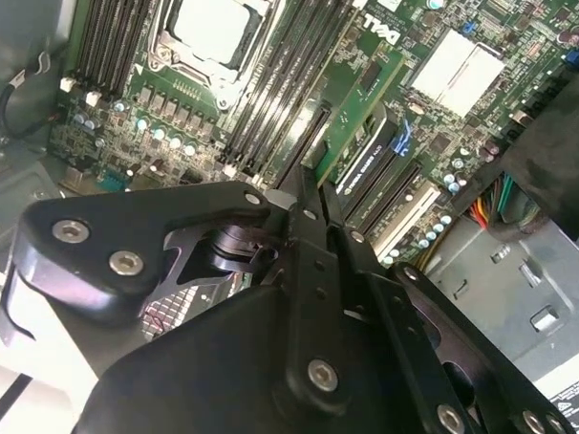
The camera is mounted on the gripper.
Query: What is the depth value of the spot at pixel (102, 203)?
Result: The spot at pixel (102, 203) sits about 8.5 centimetres away.
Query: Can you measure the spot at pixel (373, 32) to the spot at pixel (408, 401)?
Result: About 23.8 centimetres.
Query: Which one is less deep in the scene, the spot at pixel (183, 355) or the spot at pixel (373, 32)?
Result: Pretty sure it's the spot at pixel (183, 355).
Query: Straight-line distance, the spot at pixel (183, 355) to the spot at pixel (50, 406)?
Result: It's about 185.7 centimetres.
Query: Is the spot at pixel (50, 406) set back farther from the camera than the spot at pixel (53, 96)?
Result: yes
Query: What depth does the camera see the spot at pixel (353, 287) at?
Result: That's 10.9 centimetres.
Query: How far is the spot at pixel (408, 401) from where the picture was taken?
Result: 7.0 centimetres from the camera.
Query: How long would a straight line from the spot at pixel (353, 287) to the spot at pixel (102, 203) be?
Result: Straight line: 6.9 centimetres.
